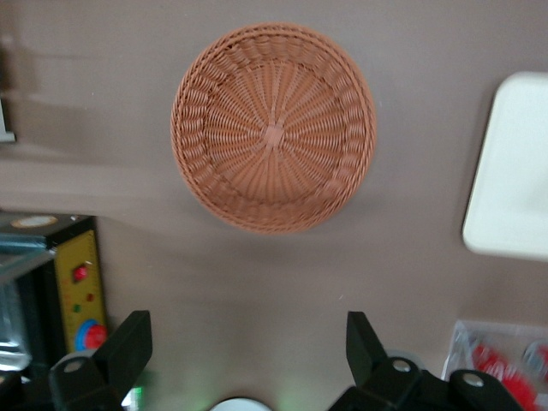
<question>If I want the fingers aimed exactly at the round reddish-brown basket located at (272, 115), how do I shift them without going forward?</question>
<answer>Right by 0.3 inches and up by 5.4 inches</answer>
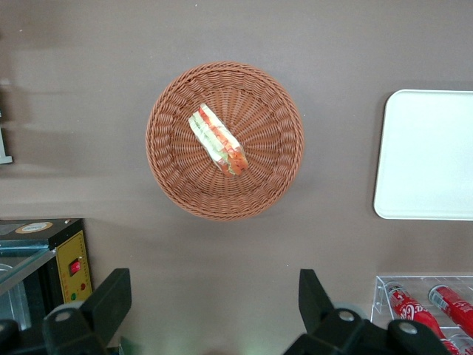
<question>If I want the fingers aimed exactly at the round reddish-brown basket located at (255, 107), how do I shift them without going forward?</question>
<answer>Right by 1.9 inches and up by 5.0 inches</answer>
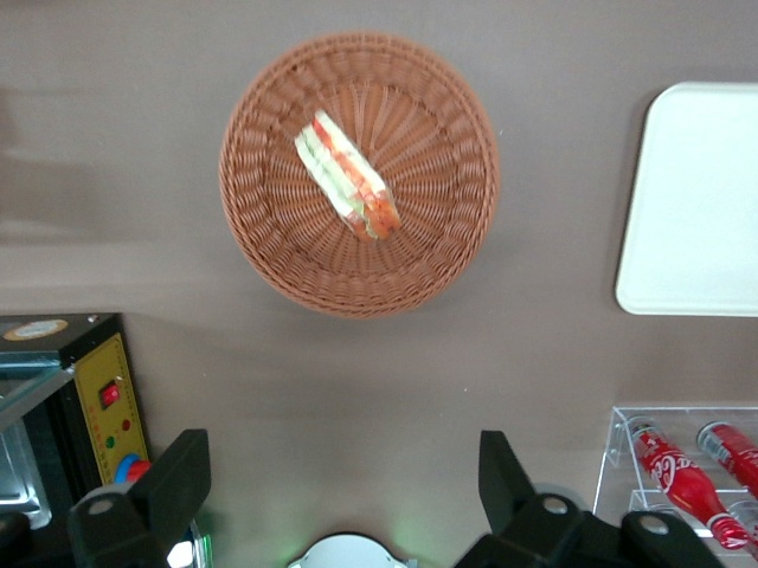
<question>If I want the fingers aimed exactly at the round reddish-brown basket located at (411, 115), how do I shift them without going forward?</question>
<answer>Right by 1.8 inches and up by 7.2 inches</answer>
